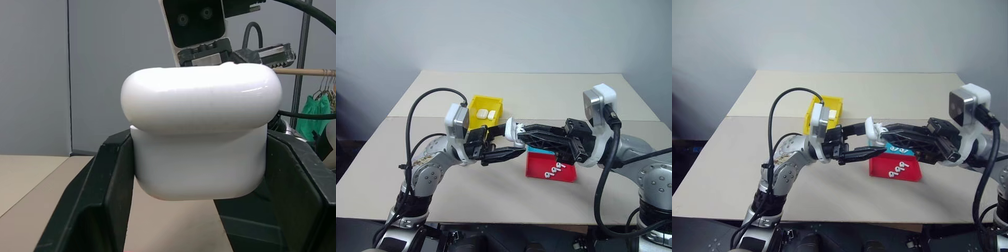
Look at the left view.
camera depth of the case at (x=201, y=133) (millimetres) ... 86
nearest pick (the spot at (x=280, y=145), the spot at (x=208, y=207)) ... spot at (x=280, y=145)
line length the case at (x=201, y=133) to the spot at (x=241, y=98) (millimetres) ... 20
less depth (the spot at (x=139, y=152) vs the spot at (x=297, y=187)) ... spot at (x=297, y=187)
Euclidean distance the spot at (x=199, y=88) to the spot at (x=297, y=187) (millimetres) ... 39
